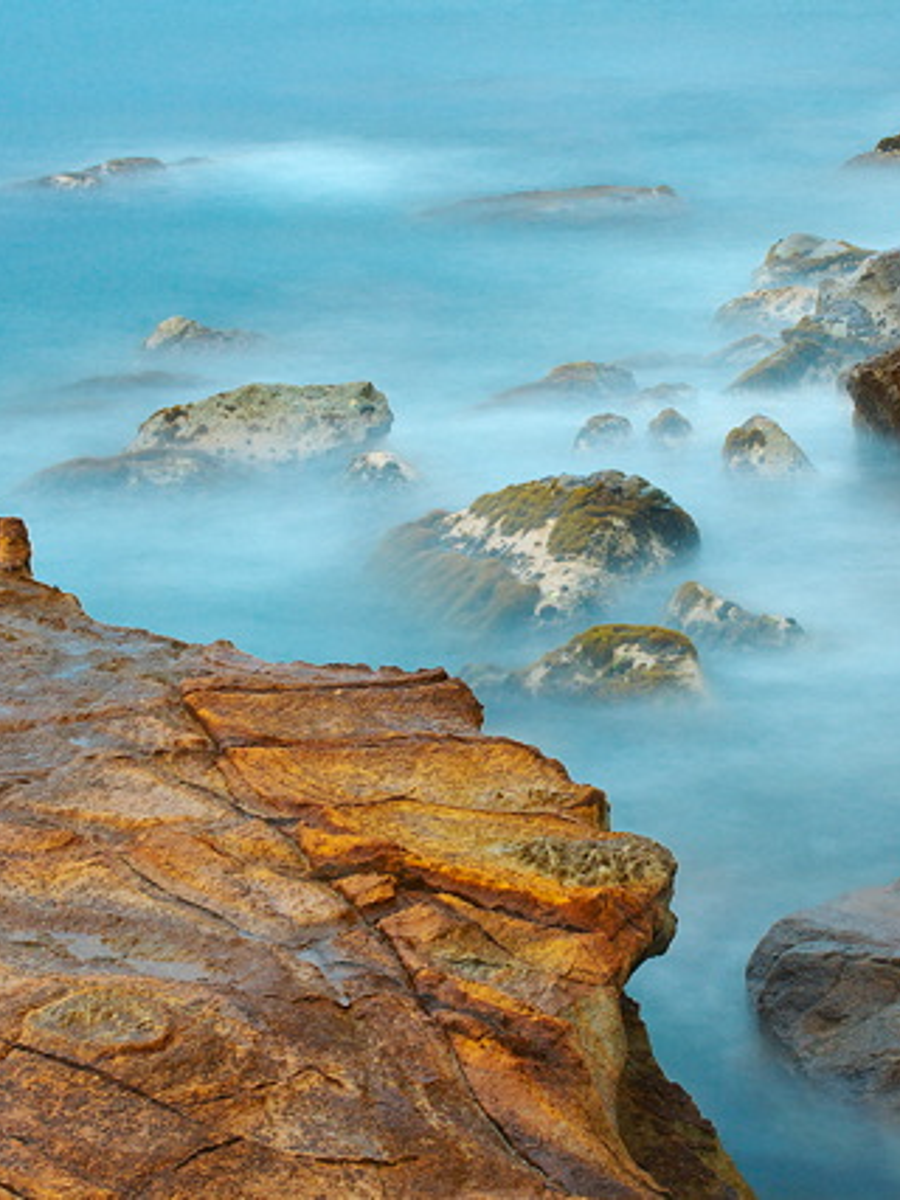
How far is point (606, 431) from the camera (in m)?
11.250
